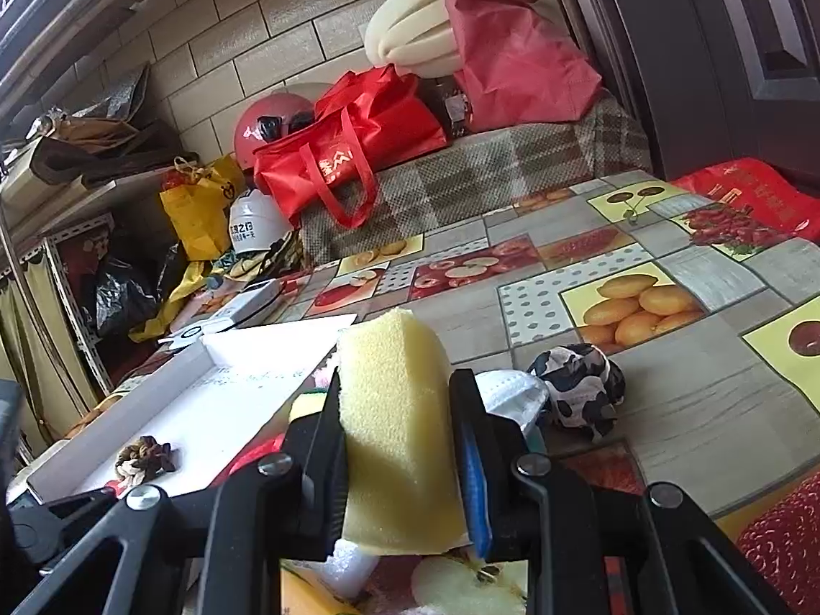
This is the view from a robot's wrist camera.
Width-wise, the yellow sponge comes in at 2.3 centimeters.
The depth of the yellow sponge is 8.3 centimeters.
